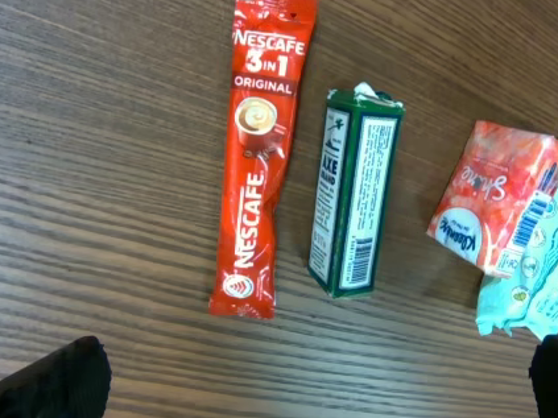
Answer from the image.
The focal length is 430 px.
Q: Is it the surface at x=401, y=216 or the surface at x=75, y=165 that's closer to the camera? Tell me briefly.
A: The closer one is the surface at x=75, y=165.
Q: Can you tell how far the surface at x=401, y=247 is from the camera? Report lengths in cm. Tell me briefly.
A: About 25.0 centimetres.
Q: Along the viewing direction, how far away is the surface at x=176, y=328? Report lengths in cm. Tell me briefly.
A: I'd say 22.8 centimetres.
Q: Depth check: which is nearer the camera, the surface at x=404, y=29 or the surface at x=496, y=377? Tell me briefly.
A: Closer: the surface at x=404, y=29
